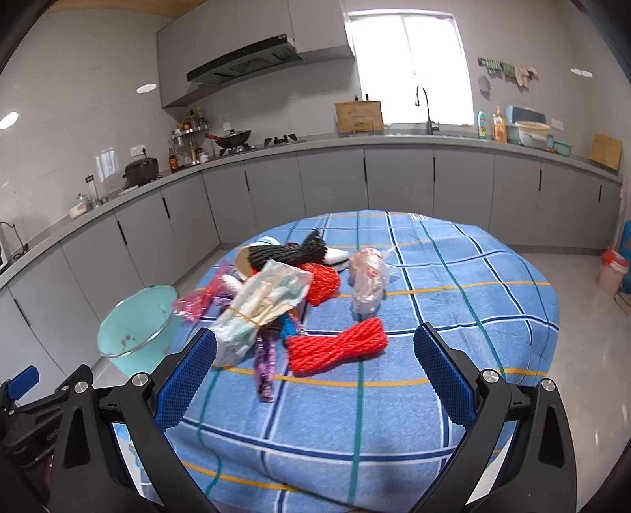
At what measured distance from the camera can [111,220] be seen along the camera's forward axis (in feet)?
3.29

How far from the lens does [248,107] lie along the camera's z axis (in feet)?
6.18

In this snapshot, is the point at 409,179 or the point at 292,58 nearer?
the point at 409,179

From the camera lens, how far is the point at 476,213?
4.350 feet

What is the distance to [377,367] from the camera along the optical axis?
222 millimetres

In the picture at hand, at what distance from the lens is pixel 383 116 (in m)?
1.70

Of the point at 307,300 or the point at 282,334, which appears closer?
the point at 282,334

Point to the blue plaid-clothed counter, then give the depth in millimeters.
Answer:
[453,316], 257 millimeters

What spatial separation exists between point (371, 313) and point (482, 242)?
0.908 ft

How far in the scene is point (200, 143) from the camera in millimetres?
2164

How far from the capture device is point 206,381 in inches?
8.72

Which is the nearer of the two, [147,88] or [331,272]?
[331,272]

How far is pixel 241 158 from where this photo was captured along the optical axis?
61.60 inches

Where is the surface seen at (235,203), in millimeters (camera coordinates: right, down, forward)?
(-586, -433, 1788)

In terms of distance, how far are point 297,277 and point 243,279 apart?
10.7cm

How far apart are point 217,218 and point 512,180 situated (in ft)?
7.36

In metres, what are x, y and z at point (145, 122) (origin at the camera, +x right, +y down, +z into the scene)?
(-1.516, -1.259, 1.577)

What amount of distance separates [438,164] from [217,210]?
5.448 feet
